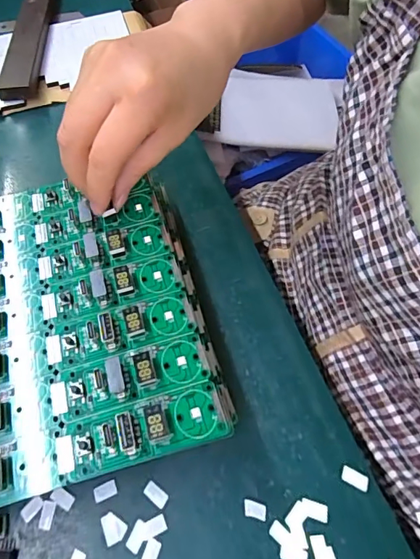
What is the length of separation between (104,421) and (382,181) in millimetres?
164

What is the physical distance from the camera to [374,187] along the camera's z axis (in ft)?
0.715

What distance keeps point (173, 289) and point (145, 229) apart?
38mm

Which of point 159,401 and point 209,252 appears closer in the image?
point 159,401

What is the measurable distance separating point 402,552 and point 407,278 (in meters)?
0.128

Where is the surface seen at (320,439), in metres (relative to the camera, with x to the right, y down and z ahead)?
(0.054, 0.075, 0.271)

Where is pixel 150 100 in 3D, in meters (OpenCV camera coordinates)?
(-0.027, -0.083, 0.189)

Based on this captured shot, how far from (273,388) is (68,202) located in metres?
0.156

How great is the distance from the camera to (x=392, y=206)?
0.205m

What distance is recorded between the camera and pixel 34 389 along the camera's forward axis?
218 mm

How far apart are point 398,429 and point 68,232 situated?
23.5 centimetres

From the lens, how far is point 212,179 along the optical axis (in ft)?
1.086

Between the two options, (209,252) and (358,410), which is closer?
(209,252)

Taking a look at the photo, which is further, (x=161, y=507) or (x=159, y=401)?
(x=161, y=507)

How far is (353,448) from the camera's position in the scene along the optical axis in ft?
0.890

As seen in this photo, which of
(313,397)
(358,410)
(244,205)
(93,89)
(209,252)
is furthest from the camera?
(244,205)

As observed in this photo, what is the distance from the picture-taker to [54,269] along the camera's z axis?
9.39 inches

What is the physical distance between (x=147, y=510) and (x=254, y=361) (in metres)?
0.090

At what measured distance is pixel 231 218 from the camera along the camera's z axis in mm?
320

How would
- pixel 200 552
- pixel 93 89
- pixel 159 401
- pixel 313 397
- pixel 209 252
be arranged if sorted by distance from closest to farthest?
pixel 93 89, pixel 159 401, pixel 200 552, pixel 313 397, pixel 209 252

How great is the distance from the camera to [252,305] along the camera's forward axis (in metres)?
0.296

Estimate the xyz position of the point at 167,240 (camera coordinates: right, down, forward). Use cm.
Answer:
(-2.4, -2.4, 24.7)

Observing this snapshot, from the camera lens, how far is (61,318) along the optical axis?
23.0 centimetres
